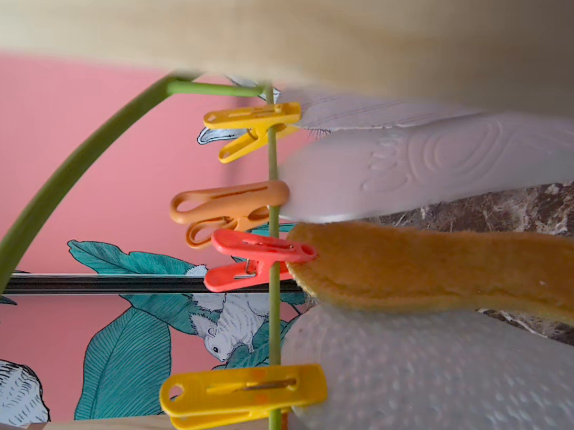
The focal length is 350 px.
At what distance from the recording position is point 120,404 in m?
0.71

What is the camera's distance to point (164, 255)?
78.3 centimetres

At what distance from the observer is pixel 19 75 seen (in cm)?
41.2

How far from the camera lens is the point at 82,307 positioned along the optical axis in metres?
0.79

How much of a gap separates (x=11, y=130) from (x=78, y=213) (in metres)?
0.20

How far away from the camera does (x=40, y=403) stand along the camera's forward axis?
0.67m

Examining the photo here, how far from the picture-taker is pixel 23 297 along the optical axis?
0.77 m

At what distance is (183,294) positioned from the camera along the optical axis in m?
0.87

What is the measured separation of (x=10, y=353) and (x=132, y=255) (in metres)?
0.33

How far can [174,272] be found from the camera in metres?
0.85

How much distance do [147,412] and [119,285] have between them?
0.934ft

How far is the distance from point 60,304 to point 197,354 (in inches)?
13.54

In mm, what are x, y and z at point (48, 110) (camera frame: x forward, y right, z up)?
(454, -313, 125)

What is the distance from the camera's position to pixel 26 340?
726 mm

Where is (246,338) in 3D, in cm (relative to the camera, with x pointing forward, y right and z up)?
(85.7, -10.6, -29.2)

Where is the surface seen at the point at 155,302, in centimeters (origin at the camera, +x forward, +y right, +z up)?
(84.3, -33.1, -20.8)
